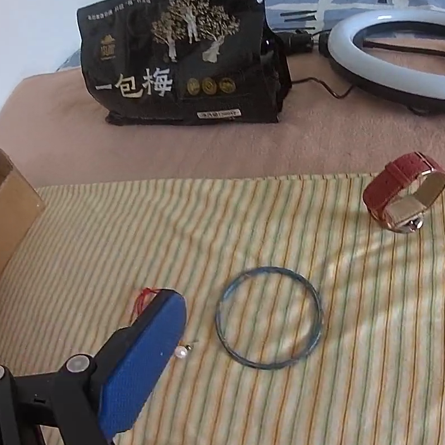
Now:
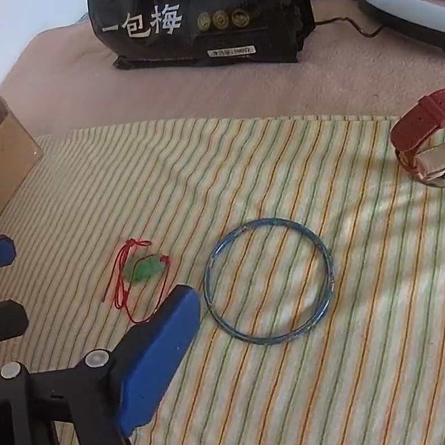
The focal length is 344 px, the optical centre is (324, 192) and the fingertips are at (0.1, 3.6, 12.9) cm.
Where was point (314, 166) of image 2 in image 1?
[300, 220]
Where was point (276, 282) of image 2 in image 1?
[277, 318]
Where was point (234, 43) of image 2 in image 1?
[221, 107]
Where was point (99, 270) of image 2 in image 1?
[117, 316]
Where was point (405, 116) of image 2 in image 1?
[374, 179]
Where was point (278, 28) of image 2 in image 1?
[261, 94]
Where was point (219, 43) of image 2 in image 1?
[208, 106]
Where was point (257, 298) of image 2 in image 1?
[262, 333]
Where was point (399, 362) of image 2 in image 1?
[380, 375]
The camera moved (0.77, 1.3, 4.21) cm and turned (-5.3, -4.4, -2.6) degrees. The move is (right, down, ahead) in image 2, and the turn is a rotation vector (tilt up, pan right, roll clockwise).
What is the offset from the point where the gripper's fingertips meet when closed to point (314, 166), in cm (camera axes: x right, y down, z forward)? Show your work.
Same point in image 1: (300, 220)
Lens distortion: small
With the camera's turn undone = (300, 220) rotated by (5.3, 4.4, 2.6) degrees = (326, 188)
Parallax in y = 188 - 166 = 22 px
Pixels from centre = 188 - 192 = -4 px
Depth = (focal length * move down - pixels from centre * move ahead) / parallax = (344 * 1.3 - (-4) * 4.21) / 22 = (447.2 - (-16.84)) / 22 = 464.04 / 22 = 21.1 cm
Right of the camera = (x - centre x) * depth / focal length = (314 - 324) * 21.1 / 344 = -0.6 cm
Down from the camera = (y - centre y) * depth / focal length = (166 - 192) * 21.1 / 344 = -1.6 cm
Offset = (right, down, depth) - fingertips = (-0.6, -1.6, 21.1) - (0.1, 3.6, 12.9) = (-0.7, -5.2, 8.2) cm
Between the fingers? no
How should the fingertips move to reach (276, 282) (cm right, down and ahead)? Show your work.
Same point in image 1: (277, 318)
Lens distortion: too large to triangulate
Estimated depth ≈ 17.2 cm
Right of the camera = (x - centre x) * depth / focal length = (276 - 324) * 17.2 / 344 = -2.4 cm
Down from the camera = (y - centre y) * depth / focal length = (282 - 192) * 17.2 / 344 = 4.5 cm
Offset = (right, down, depth) - fingertips = (-2.4, 4.5, 17.2) - (0.1, 3.6, 12.9) = (-2.5, 0.9, 4.3) cm
Between the fingers? no
